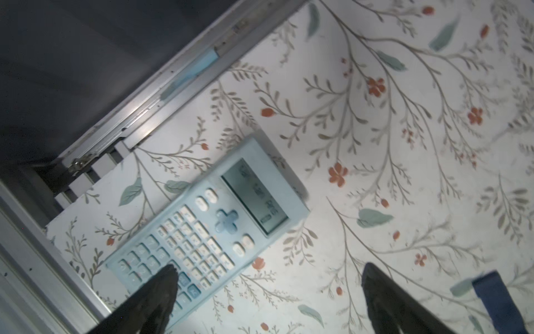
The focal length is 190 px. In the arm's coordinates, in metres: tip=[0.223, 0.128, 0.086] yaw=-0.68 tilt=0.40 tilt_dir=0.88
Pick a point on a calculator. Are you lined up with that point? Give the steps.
Calculator: at (240, 205)
Spot straight below the gripper: (265, 228)
Offset right in the image ≈ -0.019 m
Offset up in the image ≈ 0.018 m
Image right, in the arm's axes = (cos(yaw), sin(yaw)) = (cos(-0.68), sin(-0.68)) = (0.778, -0.629)
Image up, in the arm's axes = (-sin(yaw), cos(yaw)) = (0.629, 0.778)
Move = offset right × image right + offset up × image up = -0.019 × (0.778, -0.629) + 0.018 × (0.629, 0.778) = (-0.003, 0.026) m
Goal = tip + move = (0.223, 0.128) + (-0.003, 0.026) = (0.220, 0.154) m
Distance to move = √((-0.003)² + 0.026²) = 0.026 m
Lined up (within 0.02 m)? 0.026 ≥ 0.02, so no
